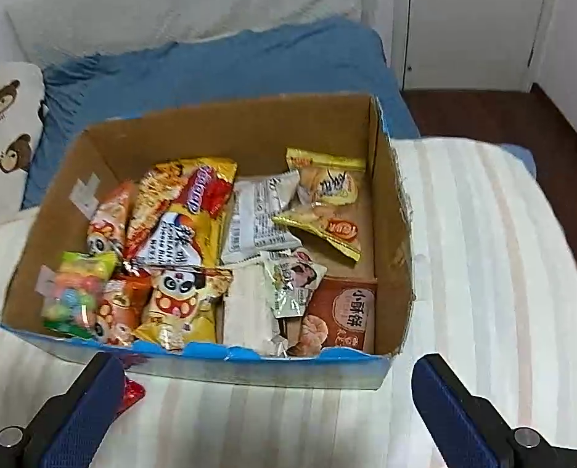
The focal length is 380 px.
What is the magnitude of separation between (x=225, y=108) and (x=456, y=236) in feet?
0.817

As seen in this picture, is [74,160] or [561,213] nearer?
[74,160]

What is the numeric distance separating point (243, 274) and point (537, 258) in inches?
11.24

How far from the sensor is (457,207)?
0.366m

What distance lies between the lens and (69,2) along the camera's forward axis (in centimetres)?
102.8

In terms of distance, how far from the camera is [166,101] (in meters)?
1.000

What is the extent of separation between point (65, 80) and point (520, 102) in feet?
6.542

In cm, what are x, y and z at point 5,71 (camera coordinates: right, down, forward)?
(-97.9, -58.9, 97.5)

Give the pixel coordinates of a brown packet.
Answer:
(341, 317)

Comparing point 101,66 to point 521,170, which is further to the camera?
point 101,66

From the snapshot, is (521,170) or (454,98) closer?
(521,170)

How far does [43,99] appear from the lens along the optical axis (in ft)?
3.358

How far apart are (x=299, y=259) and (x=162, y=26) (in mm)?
1266

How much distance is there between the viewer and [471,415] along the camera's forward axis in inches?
3.04

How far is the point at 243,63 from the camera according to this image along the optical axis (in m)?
1.057

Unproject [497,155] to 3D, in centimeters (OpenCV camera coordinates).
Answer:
(25.4, -9.7, 40.9)

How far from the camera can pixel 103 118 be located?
3.324 ft

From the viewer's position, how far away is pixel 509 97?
5.118 feet
